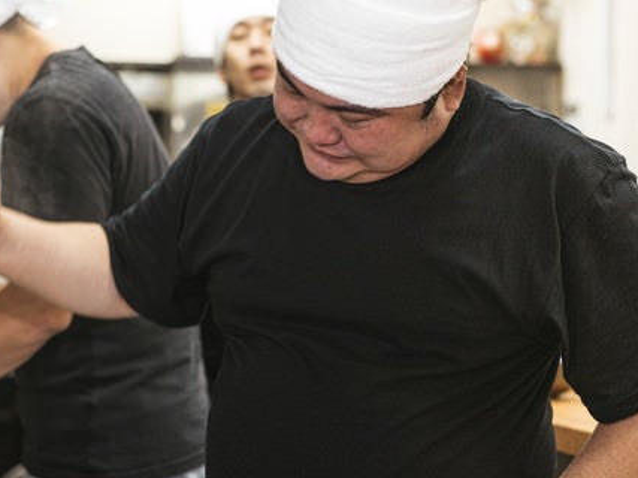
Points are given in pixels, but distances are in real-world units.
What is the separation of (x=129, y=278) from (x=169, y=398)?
0.55 meters

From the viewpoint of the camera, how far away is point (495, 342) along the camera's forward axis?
1485 millimetres

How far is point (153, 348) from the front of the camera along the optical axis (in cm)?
227

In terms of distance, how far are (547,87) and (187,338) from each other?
9.89ft

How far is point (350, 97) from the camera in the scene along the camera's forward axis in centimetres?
139

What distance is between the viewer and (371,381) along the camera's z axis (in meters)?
1.51

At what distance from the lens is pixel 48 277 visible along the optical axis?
1.77 metres

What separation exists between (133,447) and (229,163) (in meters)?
0.76

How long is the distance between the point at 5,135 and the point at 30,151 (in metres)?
0.11

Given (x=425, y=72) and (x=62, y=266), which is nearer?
(x=425, y=72)

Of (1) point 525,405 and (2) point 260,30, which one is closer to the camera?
(1) point 525,405

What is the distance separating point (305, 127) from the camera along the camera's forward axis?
144 cm

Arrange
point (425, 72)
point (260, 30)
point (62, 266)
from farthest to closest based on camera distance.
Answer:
point (260, 30) → point (62, 266) → point (425, 72)

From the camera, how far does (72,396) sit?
7.29 feet

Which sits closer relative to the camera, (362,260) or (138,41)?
(362,260)

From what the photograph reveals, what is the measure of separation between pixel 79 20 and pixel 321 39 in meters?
2.17

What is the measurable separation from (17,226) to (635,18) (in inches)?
132

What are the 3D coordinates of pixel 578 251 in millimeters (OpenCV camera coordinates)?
(292, 15, 1428)

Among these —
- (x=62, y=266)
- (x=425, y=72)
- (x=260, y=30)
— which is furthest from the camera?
(x=260, y=30)

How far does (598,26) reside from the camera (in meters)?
4.76

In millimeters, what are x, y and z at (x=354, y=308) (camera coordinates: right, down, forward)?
(43, 85, 1513)

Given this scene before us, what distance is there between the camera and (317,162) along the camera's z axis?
1465mm

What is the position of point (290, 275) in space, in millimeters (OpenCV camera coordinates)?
(-36, 46, 1556)
